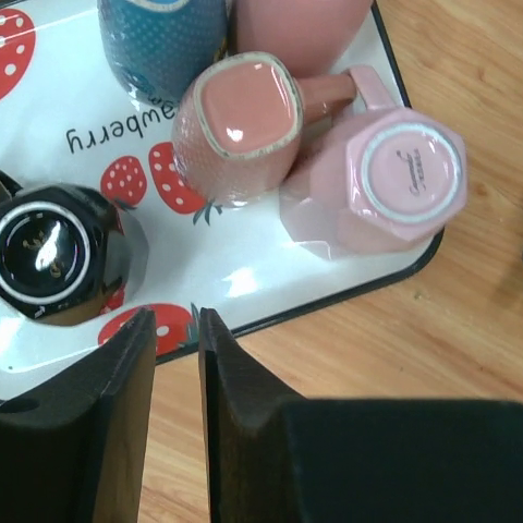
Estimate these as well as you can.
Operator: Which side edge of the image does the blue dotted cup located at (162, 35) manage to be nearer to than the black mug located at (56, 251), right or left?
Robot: right
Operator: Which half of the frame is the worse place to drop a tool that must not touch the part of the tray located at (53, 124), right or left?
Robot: left
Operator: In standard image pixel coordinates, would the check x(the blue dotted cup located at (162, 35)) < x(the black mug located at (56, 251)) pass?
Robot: no
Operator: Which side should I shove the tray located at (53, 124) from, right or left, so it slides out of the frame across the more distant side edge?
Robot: left
